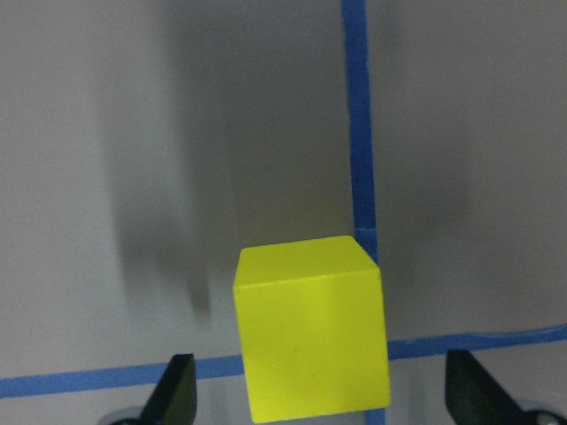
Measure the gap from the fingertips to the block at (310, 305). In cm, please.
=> 3.5 centimeters
